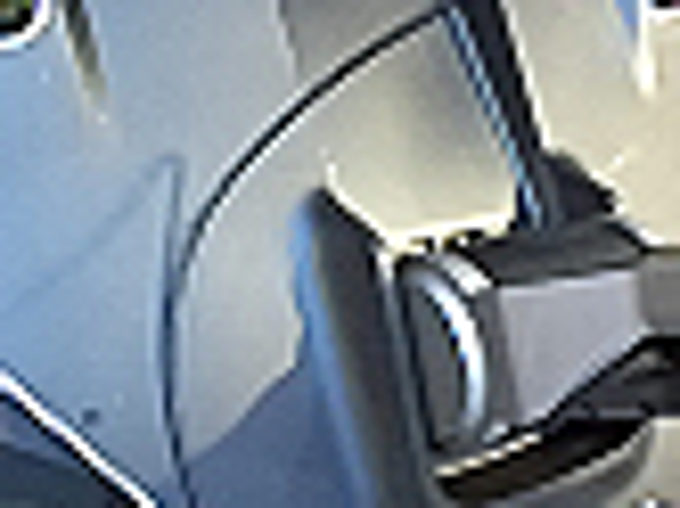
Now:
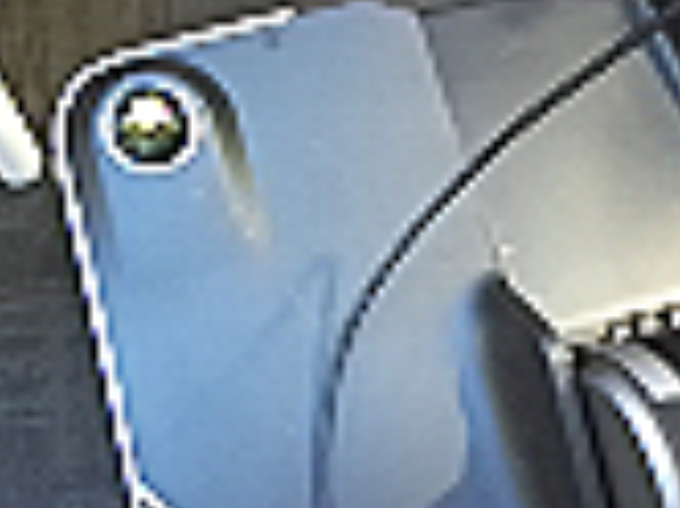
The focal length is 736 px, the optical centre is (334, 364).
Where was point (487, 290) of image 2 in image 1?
[317, 203]
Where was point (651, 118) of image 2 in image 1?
[444, 77]
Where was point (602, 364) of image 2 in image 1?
[420, 265]
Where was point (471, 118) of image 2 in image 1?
[306, 51]
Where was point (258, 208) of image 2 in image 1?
[107, 99]
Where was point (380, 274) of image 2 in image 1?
[227, 175]
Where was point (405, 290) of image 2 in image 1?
[253, 192]
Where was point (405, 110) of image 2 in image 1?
[249, 27]
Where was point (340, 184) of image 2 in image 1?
[188, 86]
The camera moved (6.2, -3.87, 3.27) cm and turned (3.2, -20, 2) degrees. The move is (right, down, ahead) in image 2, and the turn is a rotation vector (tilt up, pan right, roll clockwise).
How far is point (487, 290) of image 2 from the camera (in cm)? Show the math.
In image 1: (317, 203)
Lens distortion: small
Corrected for the turn = (317, 203) rotated by (-3.2, 20, -2) degrees = (576, 235)
Parallax in x = 576 − 487 = 89 px
Pixels from centre = 576 − 334 = 242 px
Depth = (focal length × move right − pixels from centre × move ahead) / parallax = (736 × 6.2 − 242 × 3.27) / 89 = (4563.2 − 791.34) / 89 = 3771.86 / 89 = 42.4 cm
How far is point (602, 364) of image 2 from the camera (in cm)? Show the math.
In image 1: (420, 265)
Lens distortion: small
Corrected for the turn = (420, 265) rotated by (-3.2, 20, -2) degrees = (699, 290)
Parallax in x = 699 − 602 = 97 px
Pixels from centre = 699 − 334 = 365 px
Depth = (focal length × move right − pixels from centre × move ahead) / parallax = (736 × 6.2 − 365 × 3.27) / 97 = (4563.2 − 1193.55) / 97 = 3369.65 / 97 = 34.7 cm
